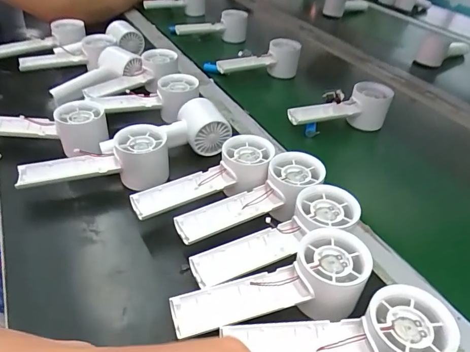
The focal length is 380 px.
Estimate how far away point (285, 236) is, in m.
0.32
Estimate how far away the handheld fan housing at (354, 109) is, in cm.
56.1
